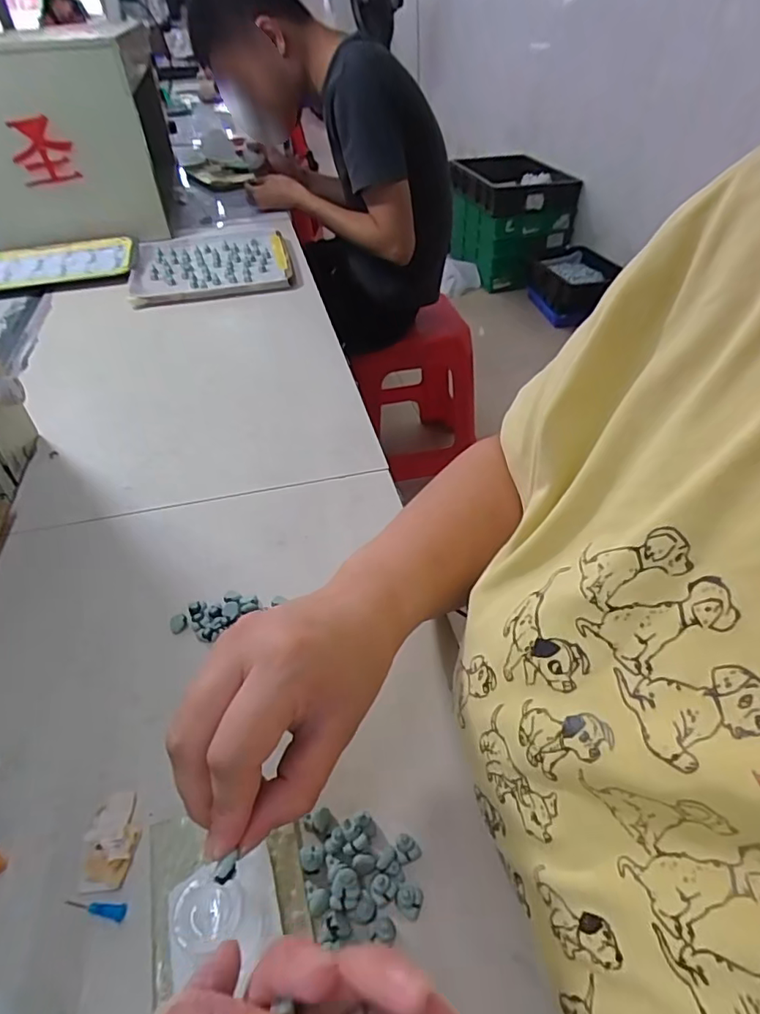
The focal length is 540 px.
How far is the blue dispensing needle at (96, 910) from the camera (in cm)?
25.5
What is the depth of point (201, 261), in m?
0.866
